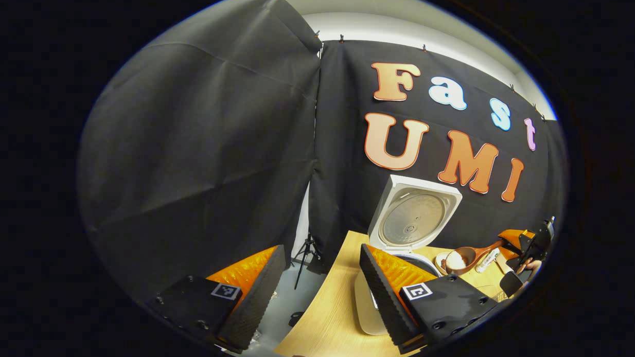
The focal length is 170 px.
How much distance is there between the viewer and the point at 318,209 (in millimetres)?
1055

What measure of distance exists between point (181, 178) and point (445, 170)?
1028 millimetres

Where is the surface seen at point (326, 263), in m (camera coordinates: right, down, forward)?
(0.071, 0.806, 1.200)

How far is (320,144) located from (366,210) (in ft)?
1.73

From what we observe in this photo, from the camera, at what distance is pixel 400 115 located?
2.386 feet

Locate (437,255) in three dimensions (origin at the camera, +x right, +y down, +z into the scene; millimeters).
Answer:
(567, 415, 539)

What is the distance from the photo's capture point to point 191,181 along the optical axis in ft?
0.93

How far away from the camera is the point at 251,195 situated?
54.4cm

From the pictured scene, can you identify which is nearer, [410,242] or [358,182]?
[410,242]

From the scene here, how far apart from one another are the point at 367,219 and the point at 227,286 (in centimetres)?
97.1

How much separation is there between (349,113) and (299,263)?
1432mm

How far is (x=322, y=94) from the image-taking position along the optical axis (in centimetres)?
87.2

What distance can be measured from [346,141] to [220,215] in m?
0.79

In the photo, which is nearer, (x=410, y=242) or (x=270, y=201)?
(x=410, y=242)

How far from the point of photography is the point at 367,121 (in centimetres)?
82.3

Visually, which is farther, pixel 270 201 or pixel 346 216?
pixel 346 216

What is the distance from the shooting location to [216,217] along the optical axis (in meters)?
0.38

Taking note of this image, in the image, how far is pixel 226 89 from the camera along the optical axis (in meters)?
0.32

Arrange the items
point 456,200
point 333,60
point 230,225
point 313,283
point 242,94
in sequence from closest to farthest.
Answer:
point 456,200 → point 242,94 → point 230,225 → point 333,60 → point 313,283

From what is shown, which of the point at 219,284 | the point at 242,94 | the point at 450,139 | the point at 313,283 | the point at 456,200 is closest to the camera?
the point at 219,284

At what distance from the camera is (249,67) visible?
367 millimetres

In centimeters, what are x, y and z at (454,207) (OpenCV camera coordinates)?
(37.7, 8.8, 33.0)

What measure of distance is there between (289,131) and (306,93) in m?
0.28
